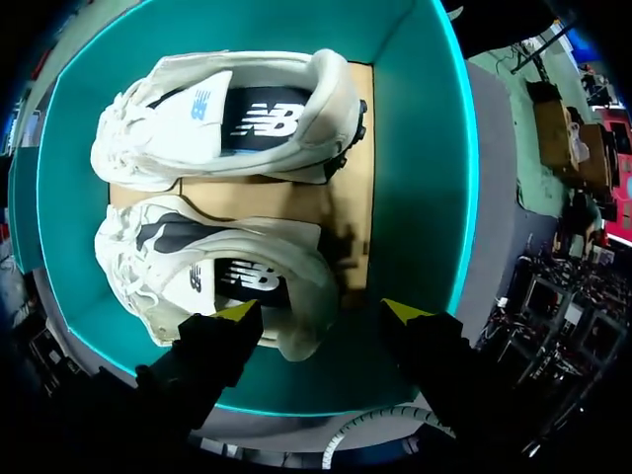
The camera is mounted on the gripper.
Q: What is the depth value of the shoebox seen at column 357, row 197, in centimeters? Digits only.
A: 20.9
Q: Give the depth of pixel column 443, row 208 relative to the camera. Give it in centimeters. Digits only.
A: 9.9
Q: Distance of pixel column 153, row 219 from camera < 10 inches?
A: Yep.
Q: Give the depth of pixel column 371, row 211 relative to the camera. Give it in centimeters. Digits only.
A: 21.4
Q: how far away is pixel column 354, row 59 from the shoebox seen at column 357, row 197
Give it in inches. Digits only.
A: 6.1
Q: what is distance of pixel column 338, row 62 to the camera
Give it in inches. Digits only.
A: 2.9
